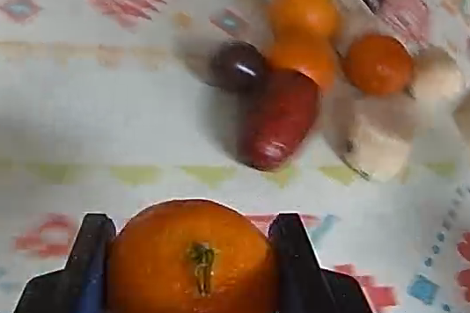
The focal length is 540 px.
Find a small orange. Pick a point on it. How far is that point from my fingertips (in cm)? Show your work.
Where the fingertips would meet: pixel (192, 229), depth ≈ 13.1 cm
Small orange: pixel (378, 64), depth ≈ 26.1 cm
Forward = object depth - fingertip depth = 26.1 - 13.1 = 13.0 cm
Right of the fingertips ≈ 9.3 cm
Down from the fingertips ≈ -4.7 cm
Total distance = sqrt(forward^2 + right^2 + down^2) = sqrt(13.0^2 + 9.3^2 + (-4.7)^2) = 16.7 cm
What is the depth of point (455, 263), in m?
0.209
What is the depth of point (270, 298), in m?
0.104
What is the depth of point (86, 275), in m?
0.096
